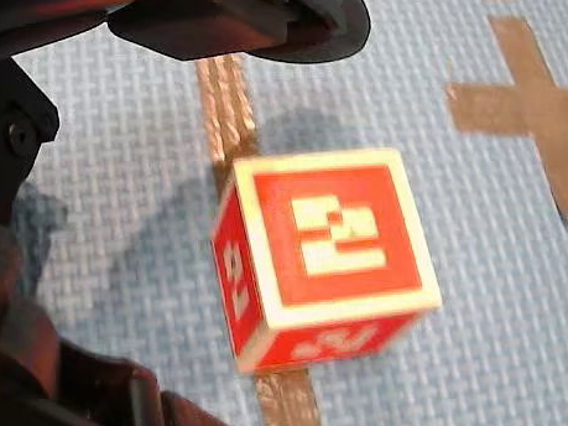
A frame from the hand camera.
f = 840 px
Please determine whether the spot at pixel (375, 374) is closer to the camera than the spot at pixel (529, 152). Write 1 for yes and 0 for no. 1
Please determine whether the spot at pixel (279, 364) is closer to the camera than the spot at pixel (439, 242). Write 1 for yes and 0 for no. 1
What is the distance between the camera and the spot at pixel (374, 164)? about 16 cm
